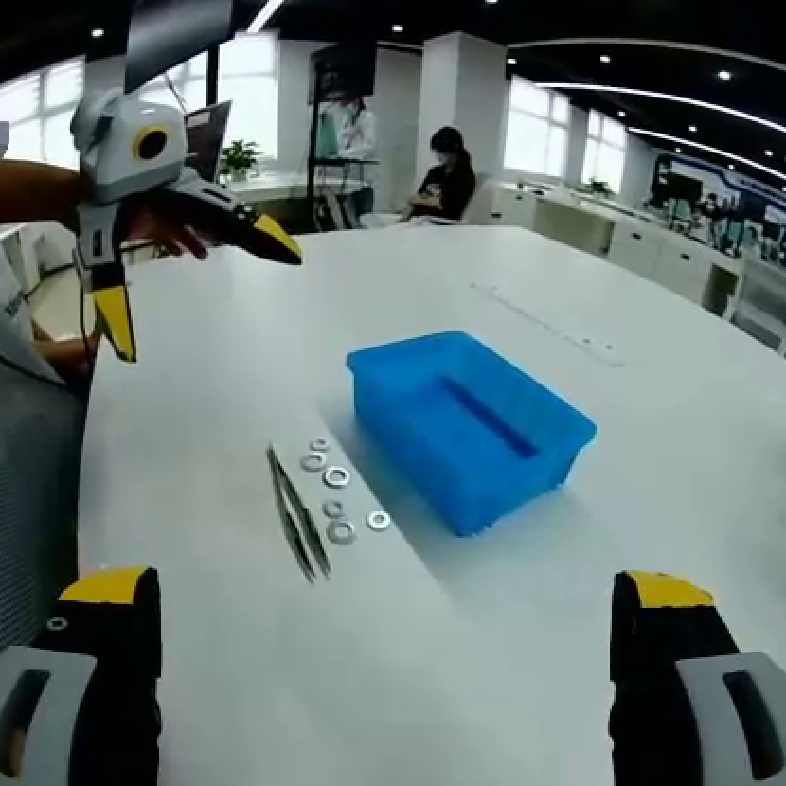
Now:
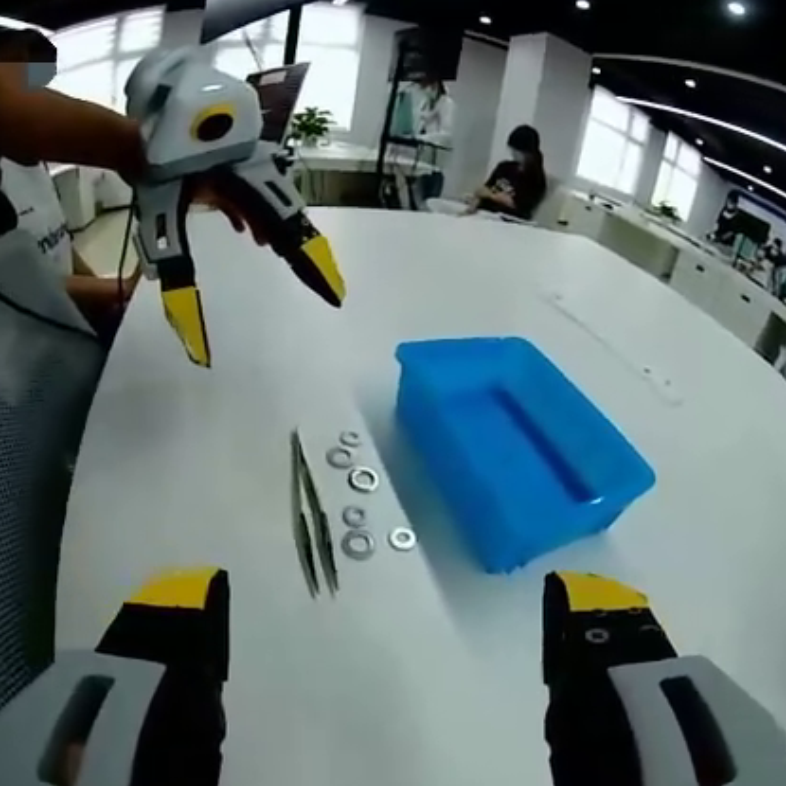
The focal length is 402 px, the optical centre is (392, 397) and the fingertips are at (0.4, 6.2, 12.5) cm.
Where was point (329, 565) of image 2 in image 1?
[319, 553]
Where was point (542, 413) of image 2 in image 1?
[487, 394]
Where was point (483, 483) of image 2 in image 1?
[438, 458]
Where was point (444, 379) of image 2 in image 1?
[392, 378]
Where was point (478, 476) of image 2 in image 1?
[433, 452]
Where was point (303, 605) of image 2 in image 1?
[302, 589]
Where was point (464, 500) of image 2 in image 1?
[427, 478]
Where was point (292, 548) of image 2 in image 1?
[284, 542]
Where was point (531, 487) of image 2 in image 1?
[487, 459]
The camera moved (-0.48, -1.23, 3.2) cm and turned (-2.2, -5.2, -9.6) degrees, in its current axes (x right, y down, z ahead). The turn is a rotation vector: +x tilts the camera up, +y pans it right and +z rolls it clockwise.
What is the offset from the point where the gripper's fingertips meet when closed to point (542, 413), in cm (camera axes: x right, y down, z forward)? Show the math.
In image 1: (487, 394)
Lens distortion: too large to triangulate
Depth ≈ 30.6 cm
Right of the camera ≈ 12.0 cm
Down from the camera ≈ 1.3 cm
Offset = (right, down, depth) - fingertips = (12.0, 1.3, 30.6) - (0.4, 6.2, 12.5) = (11.6, -4.9, 18.1) cm
Between the fingers? no
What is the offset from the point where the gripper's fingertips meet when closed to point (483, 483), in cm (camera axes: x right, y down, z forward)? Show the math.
In image 1: (438, 458)
Lens distortion: too large to triangulate
Depth ≈ 19.9 cm
Right of the camera ≈ 4.7 cm
Down from the camera ≈ 4.4 cm
Offset = (right, down, depth) - fingertips = (4.7, 4.4, 19.9) - (0.4, 6.2, 12.5) = (4.3, -1.8, 7.4) cm
Between the fingers? no
